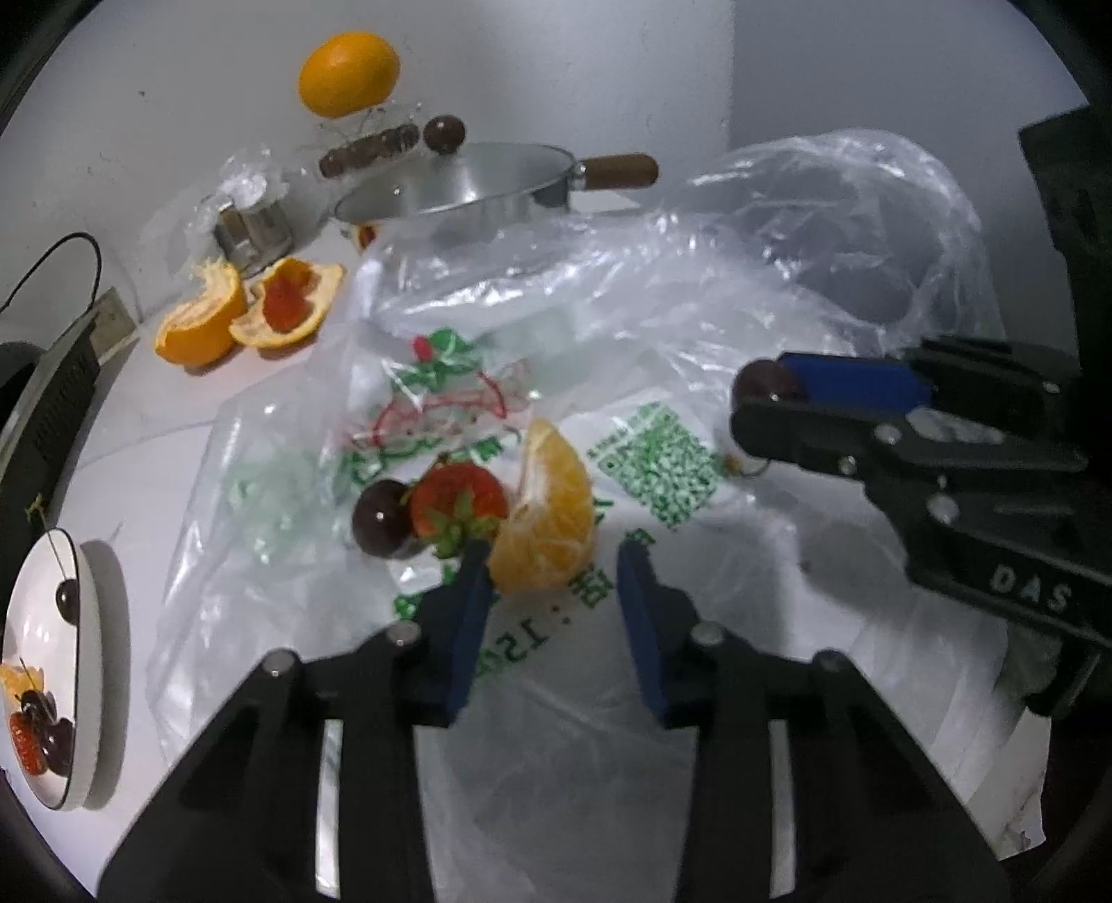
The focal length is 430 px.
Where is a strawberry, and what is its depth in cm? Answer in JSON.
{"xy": [458, 503], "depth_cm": 12.9}
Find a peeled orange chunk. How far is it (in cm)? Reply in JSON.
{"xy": [546, 518], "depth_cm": 12.6}
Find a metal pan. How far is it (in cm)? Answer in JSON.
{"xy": [480, 187], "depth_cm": 27.7}
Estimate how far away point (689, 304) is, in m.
0.156
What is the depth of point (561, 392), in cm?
16.9
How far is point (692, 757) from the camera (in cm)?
9.9
